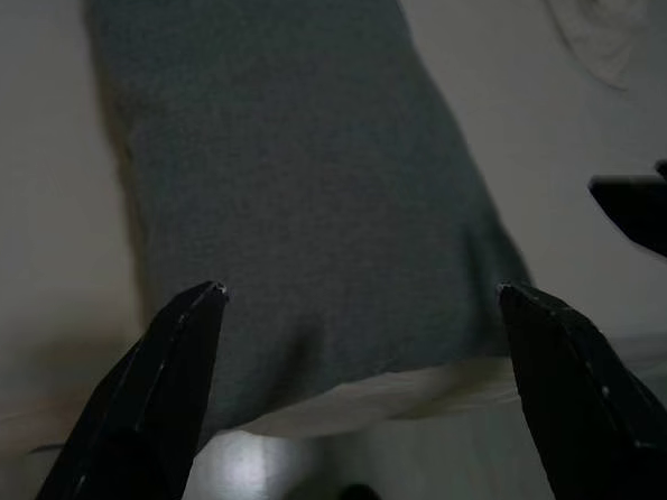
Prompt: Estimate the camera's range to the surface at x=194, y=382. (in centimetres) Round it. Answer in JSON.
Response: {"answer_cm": 9}

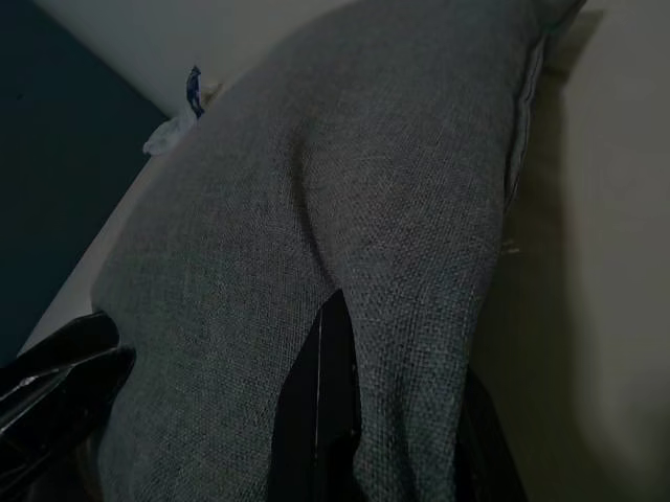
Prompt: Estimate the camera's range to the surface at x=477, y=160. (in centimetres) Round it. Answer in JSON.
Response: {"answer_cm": 12}

